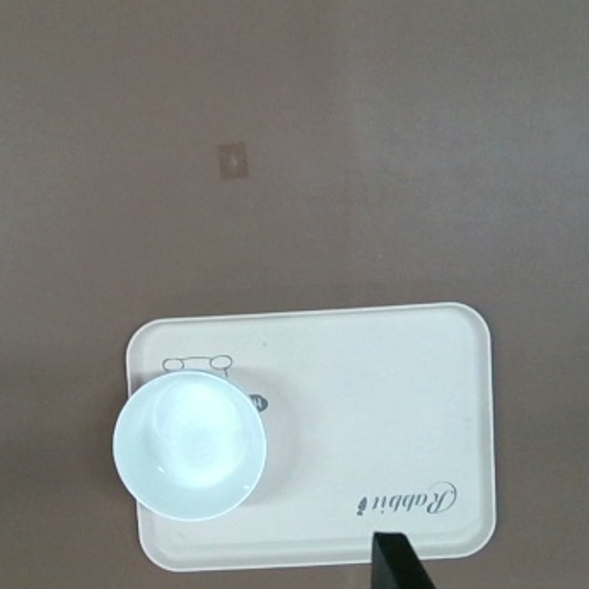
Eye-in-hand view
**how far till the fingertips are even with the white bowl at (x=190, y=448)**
Close to 0.383 meters.

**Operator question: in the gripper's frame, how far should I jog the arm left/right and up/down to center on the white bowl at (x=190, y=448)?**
The gripper should go 0.016 meters to the left and 0.098 meters down.

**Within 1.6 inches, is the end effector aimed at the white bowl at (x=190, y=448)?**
No.

